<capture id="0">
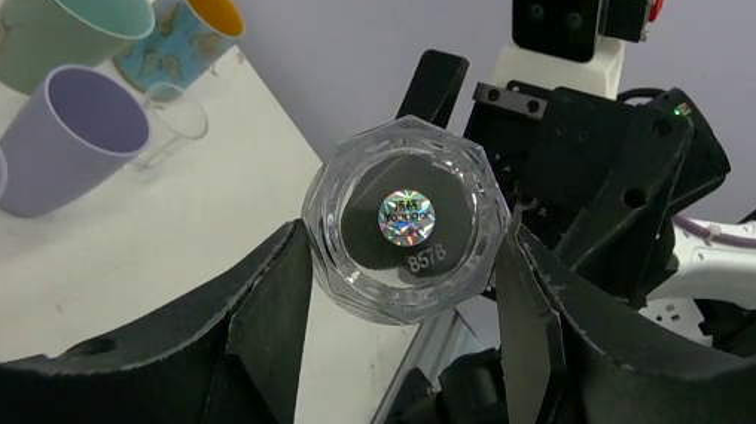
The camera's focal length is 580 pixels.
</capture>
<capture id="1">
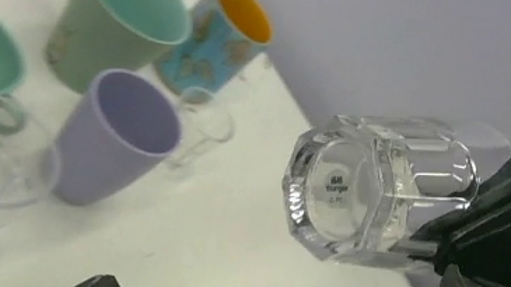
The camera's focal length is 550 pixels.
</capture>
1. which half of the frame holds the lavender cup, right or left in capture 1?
left
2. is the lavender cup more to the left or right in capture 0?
left
